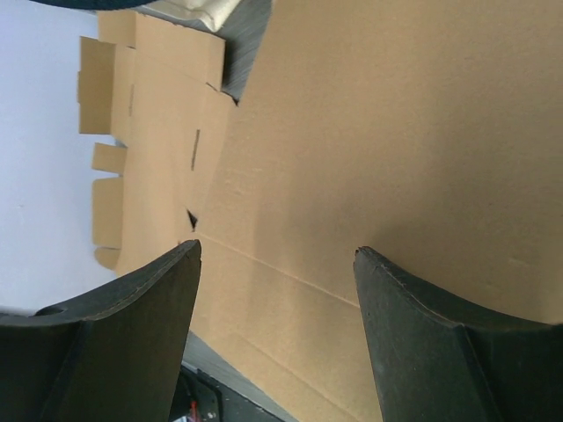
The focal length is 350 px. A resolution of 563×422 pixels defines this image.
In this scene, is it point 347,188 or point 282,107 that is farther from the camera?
point 282,107

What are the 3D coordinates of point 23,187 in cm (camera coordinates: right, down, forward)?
(-50.9, -4.5, 66.8)

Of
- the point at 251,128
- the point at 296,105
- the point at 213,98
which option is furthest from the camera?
the point at 213,98

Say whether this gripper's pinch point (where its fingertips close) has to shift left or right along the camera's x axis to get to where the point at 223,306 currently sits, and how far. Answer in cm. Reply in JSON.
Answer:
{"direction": "left", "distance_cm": 3.3}

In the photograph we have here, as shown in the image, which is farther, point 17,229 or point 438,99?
point 17,229

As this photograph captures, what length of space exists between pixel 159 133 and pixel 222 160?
367 mm

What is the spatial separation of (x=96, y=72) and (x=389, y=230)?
2.203ft

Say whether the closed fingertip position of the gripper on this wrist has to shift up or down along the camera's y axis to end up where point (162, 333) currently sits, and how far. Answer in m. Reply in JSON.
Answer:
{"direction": "down", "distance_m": 0.020}

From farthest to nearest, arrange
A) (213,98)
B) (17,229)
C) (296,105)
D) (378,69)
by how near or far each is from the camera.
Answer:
1. (17,229)
2. (213,98)
3. (296,105)
4. (378,69)

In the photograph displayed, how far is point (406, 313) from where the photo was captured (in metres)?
0.089

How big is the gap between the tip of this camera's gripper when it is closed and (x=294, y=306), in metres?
0.040

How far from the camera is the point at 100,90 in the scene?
64.6 cm

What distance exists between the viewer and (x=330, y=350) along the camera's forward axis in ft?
0.514

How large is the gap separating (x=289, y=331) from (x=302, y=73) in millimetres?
145

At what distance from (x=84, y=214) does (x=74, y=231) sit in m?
0.042

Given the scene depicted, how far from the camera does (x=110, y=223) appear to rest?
72.2 cm

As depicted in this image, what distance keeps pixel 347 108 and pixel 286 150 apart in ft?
0.139

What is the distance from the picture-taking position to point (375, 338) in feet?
0.391

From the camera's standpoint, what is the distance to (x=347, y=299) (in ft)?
0.515

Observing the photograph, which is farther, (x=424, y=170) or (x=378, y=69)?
(x=378, y=69)

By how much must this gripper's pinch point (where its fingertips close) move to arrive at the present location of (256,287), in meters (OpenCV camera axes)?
(-0.012, 0.025, 0.043)

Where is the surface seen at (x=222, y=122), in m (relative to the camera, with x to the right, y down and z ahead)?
(-0.074, -0.107, 0.419)

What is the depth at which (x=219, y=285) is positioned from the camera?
21.1 centimetres

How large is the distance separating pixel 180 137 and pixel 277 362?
0.405 metres

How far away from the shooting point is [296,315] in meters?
0.172

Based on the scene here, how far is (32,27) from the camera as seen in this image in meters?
0.686

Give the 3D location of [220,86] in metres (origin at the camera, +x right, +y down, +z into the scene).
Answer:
(-0.074, -0.146, 0.405)
